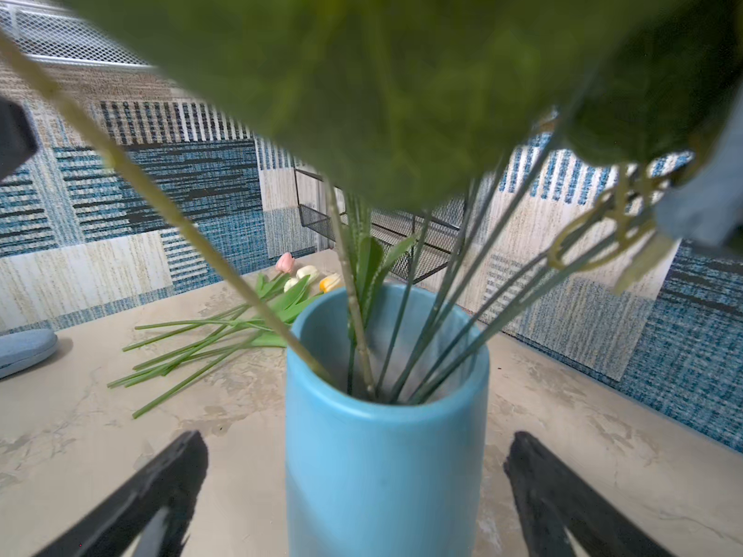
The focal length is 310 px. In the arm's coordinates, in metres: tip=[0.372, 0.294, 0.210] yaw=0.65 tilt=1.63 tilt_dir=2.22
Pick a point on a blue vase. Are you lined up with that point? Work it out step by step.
Blue vase: at (384, 465)
Going straight down, the gripper lands at: (353, 453)
Error right in the image: about 0.009 m
Error up in the image: about -0.008 m
Image right, in the arm's axes = (cos(yaw), sin(yaw)) = (cos(0.65), sin(0.65)) = (0.796, 0.605)
Image up, in the arm's axes = (-sin(yaw), cos(yaw)) = (-0.605, 0.796)
Move = error right * image right + error up * image up = 0.009 * (0.796, 0.605) + (-0.008) * (-0.605, 0.796) = (0.012, -0.001) m
Goal = tip + move = (0.372, 0.294) + (0.012, -0.001) = (0.384, 0.293) m
Distance to move = sqrt(0.012^2 + (-0.001)^2) = 0.012 m
Lined up (within 0.02 m)? 0.012 < 0.02, so yes
